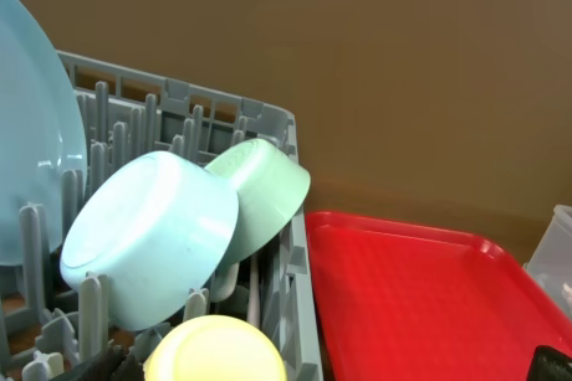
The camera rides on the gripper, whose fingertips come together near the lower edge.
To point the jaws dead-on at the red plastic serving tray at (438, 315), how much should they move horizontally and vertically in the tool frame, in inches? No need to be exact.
Right: 4in, down: 7in
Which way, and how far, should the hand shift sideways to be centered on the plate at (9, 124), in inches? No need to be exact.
Left: 9in
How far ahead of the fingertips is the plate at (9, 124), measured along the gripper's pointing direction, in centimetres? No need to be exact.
21cm
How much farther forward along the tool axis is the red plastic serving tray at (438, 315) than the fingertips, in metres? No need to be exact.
0.25m
